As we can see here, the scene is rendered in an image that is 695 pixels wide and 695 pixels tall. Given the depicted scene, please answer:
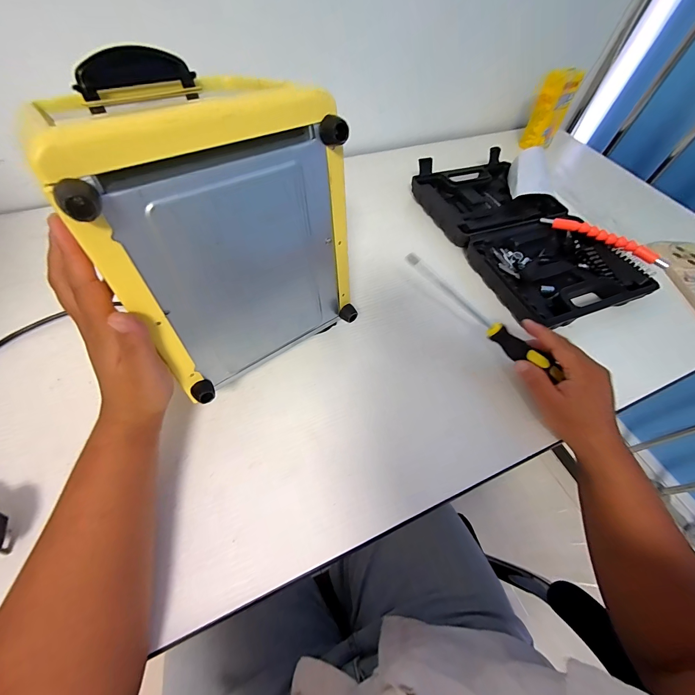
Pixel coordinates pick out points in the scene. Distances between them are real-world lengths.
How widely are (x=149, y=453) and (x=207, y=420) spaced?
0.245 feet

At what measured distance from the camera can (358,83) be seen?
47.52 inches

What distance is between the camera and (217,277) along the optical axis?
247mm

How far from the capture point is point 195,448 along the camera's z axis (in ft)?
1.011

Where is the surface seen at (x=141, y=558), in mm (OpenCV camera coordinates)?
(-150, 154, 231)

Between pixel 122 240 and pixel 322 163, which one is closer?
pixel 122 240

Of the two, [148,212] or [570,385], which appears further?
[570,385]

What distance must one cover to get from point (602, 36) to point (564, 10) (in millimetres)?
138

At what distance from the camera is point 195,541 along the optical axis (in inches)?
10.59

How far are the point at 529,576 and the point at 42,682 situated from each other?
52.8cm

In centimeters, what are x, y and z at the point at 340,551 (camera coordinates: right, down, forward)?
(-0.6, 18.1, 28.0)

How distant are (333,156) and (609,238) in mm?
441

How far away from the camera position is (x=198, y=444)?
0.310 metres

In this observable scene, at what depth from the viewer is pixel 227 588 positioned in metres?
0.256

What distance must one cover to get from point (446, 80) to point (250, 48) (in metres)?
0.762

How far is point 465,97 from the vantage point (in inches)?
41.24

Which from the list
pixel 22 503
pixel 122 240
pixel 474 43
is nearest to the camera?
pixel 122 240

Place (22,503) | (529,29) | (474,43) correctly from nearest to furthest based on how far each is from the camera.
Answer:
(22,503), (529,29), (474,43)

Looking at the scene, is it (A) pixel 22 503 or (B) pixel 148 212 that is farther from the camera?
(A) pixel 22 503

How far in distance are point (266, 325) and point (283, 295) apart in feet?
0.108

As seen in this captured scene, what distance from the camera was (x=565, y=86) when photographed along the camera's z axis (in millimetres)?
590

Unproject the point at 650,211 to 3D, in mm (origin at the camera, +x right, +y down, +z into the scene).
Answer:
(648, -291, 677)

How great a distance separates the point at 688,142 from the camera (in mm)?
654
